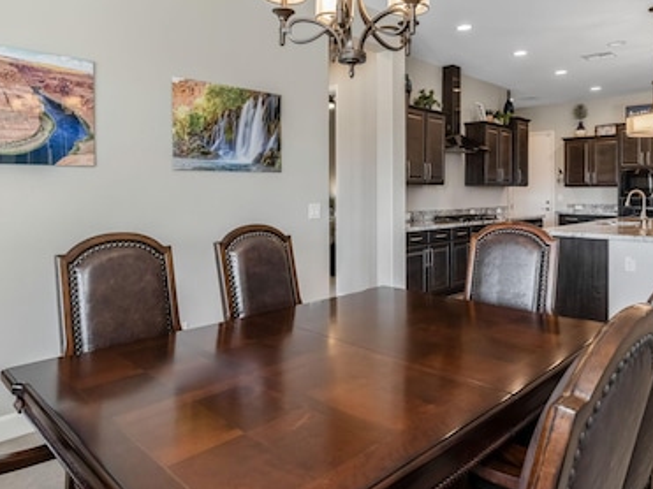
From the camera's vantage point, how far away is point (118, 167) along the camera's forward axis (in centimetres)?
288

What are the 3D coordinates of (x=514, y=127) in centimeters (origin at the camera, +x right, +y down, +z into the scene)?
(290, -181, 744)

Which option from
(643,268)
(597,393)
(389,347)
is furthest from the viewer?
(643,268)

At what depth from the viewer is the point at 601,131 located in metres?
7.92

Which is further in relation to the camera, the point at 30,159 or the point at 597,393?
the point at 30,159

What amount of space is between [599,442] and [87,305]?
67.2 inches

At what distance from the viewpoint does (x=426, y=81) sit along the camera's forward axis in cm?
626

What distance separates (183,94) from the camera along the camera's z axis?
3107 mm

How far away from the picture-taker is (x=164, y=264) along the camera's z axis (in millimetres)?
2067

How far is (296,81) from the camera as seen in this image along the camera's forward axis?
3.74m

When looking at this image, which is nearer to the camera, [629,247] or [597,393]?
[597,393]

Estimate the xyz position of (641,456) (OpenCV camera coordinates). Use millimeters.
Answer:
(760, 506, 1223)

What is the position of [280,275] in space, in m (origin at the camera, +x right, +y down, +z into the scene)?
(-0.22, 0.14, 2.43)

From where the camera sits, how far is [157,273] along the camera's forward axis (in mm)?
2037

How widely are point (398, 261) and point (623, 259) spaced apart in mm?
1950

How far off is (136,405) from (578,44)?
5851 millimetres

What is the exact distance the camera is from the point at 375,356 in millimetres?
1581

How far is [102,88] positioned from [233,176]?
98 centimetres

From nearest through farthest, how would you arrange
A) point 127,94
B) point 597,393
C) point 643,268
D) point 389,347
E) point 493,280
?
point 597,393
point 389,347
point 493,280
point 127,94
point 643,268

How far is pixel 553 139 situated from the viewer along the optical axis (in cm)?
867

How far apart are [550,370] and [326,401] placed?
67 cm

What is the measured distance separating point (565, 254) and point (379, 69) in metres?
2.54

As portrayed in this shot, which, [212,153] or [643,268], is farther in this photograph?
[643,268]
